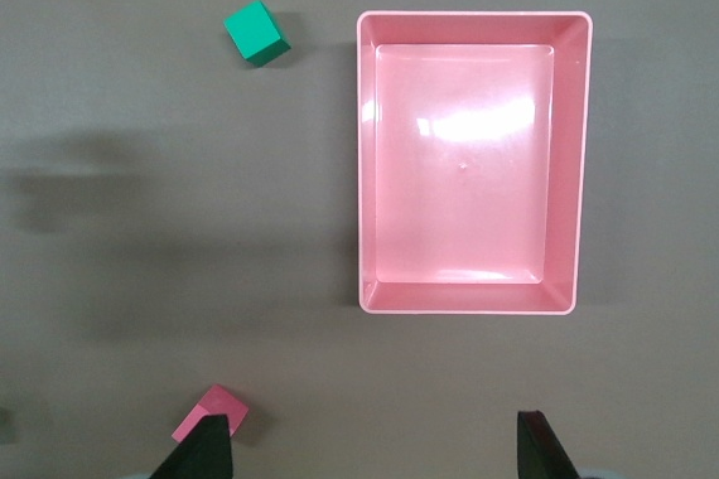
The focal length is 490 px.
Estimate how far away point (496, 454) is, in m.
0.682
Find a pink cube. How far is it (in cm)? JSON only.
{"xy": [217, 402], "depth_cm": 65.2}
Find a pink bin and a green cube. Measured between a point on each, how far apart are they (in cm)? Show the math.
Pink bin: at (474, 97), depth ~ 59.9 cm
Green cube: at (256, 34), depth ~ 54.7 cm
Gap across the image ~ 25.9 cm
Depth gap = 59.9 - 54.7 = 5.2 cm
Straight-line distance = sqrt(gap across the image**2 + depth gap**2) = sqrt(25.9**2 + 5.2**2) = 26.4 cm
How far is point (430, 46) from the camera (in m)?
0.588
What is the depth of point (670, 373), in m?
0.654
